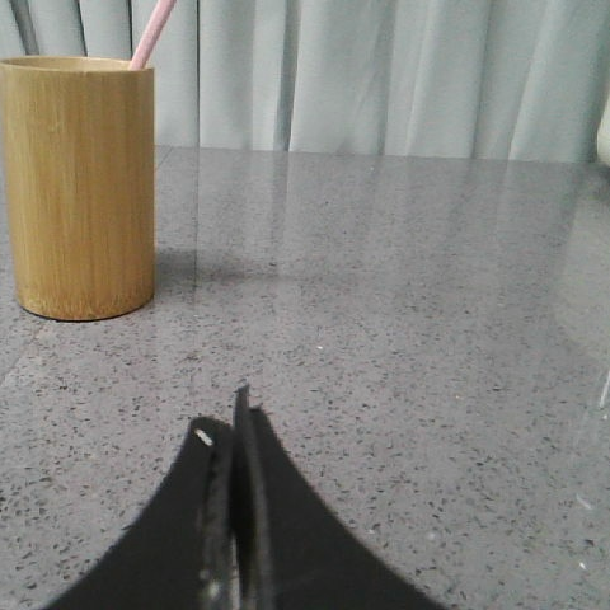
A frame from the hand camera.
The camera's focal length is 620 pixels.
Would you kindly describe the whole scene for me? A light brown wooden cup with a pink stick in it stands on a shiny, speckled grey surface at the left. A dark gripper reaches in from the bottom of the view, and pale, pleated curtains hang in the background. Part of a white object is just visible at the right edge.
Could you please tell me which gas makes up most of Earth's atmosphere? Nitrogen
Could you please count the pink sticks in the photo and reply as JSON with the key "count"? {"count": 1}
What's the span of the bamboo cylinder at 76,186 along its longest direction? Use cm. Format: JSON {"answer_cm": 15}
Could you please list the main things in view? Wooden cup, pink stick, speckled tabletop, curtain, dark gripper, partial white object
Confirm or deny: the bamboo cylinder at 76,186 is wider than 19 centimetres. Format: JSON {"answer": false}
